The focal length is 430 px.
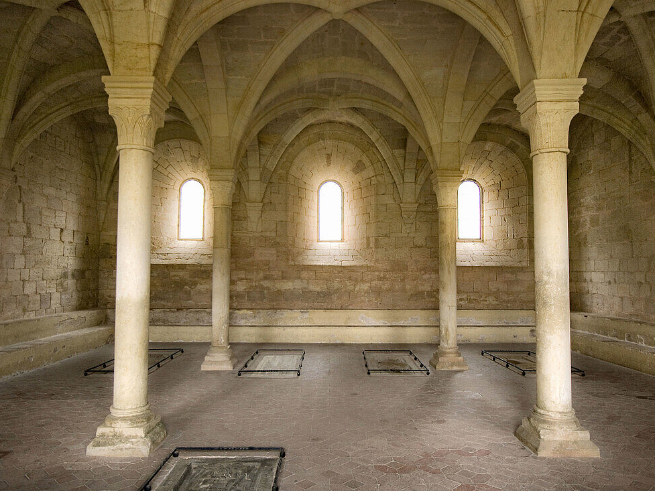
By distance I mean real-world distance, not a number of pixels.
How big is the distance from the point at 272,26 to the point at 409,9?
237 centimetres

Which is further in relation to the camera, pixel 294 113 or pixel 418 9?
pixel 294 113

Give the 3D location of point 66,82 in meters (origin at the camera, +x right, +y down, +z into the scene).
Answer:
(-5.20, -3.27, 8.65)

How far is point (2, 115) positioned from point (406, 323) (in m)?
10.4

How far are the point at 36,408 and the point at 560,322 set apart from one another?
6.91m

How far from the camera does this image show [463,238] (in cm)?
1285

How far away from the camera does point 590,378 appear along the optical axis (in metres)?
7.63

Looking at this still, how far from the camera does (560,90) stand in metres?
4.68

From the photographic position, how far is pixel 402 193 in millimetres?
12193

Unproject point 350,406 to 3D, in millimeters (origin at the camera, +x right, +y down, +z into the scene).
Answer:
(329, 2314, 6103)

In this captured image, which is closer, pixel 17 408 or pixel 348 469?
pixel 348 469

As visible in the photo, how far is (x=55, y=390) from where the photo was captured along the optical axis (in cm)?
696

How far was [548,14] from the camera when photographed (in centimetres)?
458

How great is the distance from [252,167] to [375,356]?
20.4 ft

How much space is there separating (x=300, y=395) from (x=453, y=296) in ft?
12.5

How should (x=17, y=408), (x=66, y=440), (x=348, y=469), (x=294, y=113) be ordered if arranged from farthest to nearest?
(x=294, y=113) → (x=17, y=408) → (x=66, y=440) → (x=348, y=469)

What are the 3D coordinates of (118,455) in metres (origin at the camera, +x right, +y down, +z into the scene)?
(-2.16, 2.18, 4.47)

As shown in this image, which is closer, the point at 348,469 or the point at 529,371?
the point at 348,469

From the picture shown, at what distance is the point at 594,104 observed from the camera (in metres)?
9.09

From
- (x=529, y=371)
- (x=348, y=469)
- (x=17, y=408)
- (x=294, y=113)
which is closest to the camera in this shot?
(x=348, y=469)

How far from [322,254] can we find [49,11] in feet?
27.1

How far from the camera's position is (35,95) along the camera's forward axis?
28.6ft

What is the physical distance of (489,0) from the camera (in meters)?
5.46
